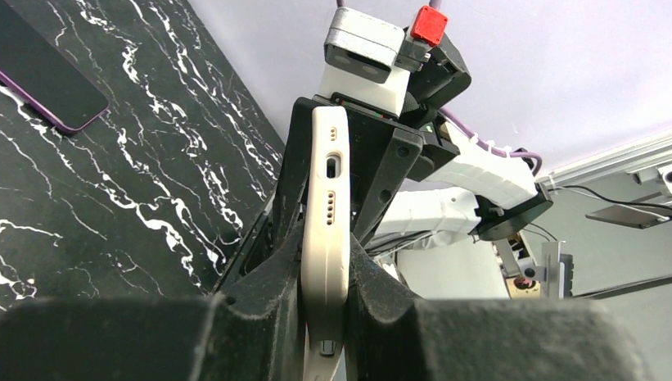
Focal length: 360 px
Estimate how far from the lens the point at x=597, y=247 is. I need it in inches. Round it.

around 104 inches

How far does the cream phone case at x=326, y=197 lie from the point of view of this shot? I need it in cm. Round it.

around 10 centimeters

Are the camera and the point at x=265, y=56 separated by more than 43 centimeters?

yep

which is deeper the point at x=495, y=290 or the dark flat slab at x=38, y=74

the point at x=495, y=290

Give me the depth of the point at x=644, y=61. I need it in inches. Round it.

around 24 inches

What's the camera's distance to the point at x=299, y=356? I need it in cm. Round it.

around 10 centimeters

